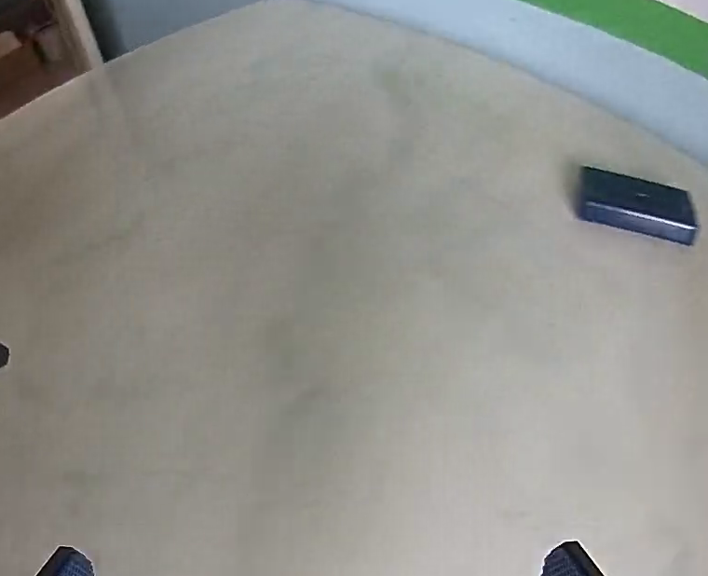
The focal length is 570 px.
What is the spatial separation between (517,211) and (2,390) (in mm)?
375

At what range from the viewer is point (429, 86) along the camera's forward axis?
547mm

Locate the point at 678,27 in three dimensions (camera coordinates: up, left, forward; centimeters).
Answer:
(23.7, -27.6, 39.9)

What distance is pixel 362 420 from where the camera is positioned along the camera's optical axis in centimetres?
28.7

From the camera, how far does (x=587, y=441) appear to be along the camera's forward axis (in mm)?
266

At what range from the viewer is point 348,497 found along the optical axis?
0.257 m

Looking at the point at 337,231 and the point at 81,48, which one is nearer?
the point at 337,231

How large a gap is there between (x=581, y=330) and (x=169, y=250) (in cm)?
28.5

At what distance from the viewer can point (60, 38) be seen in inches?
127.26

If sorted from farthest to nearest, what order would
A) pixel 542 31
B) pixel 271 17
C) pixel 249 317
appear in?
pixel 271 17 → pixel 542 31 → pixel 249 317

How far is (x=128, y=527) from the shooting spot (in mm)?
253

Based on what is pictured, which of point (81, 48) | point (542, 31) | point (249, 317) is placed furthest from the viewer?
point (81, 48)

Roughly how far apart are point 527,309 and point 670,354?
0.299 feet

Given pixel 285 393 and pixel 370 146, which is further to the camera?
pixel 370 146

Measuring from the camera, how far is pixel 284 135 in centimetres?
49.9

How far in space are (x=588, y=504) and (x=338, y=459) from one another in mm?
125

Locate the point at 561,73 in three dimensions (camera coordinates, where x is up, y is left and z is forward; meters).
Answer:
(0.228, -0.212, 0.536)

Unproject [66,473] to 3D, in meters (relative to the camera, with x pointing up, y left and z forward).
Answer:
(-0.098, 0.161, 0.278)

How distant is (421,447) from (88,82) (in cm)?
68.6

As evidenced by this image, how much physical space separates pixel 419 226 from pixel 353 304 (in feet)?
0.276

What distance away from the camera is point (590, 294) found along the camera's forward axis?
33.6 cm

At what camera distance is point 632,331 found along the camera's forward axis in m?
0.313

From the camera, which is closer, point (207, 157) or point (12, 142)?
point (207, 157)
